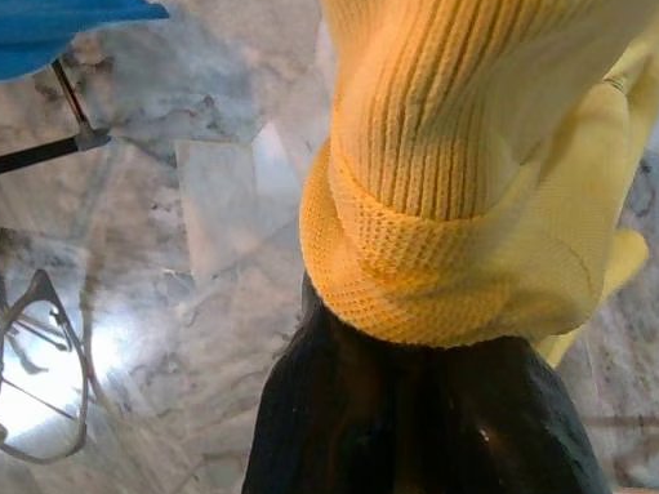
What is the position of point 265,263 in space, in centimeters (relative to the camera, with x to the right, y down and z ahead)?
(-12.8, 3.4, 104.8)

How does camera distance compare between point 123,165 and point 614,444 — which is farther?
point 123,165

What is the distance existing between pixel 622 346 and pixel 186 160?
0.86 meters

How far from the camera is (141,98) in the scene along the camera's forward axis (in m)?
1.07

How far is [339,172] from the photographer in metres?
0.06

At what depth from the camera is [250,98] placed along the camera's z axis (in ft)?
3.08

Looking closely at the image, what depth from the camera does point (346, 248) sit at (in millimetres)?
62

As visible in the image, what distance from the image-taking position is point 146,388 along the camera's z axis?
1.40m

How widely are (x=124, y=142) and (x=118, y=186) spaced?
0.11 m

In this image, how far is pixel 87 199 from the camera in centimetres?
126.8

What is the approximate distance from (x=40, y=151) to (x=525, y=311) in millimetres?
1163

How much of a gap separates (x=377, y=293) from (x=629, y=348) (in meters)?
0.84

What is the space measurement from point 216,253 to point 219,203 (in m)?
0.12

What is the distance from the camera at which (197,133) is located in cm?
102.9

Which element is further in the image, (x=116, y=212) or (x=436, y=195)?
(x=116, y=212)

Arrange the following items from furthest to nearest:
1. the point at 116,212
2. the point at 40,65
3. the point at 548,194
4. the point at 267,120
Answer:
the point at 116,212
the point at 267,120
the point at 40,65
the point at 548,194

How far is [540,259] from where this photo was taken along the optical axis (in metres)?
0.07

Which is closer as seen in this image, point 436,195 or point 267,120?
point 436,195

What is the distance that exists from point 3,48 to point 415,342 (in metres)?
0.74

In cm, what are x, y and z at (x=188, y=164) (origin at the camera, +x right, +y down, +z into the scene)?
(-28.4, -16.7, 106.7)

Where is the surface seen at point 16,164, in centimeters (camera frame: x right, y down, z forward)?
(-59.5, -15.7, 101.4)

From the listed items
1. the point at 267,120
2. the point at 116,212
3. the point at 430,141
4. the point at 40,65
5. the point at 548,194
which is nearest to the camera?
the point at 430,141

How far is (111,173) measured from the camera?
1195mm
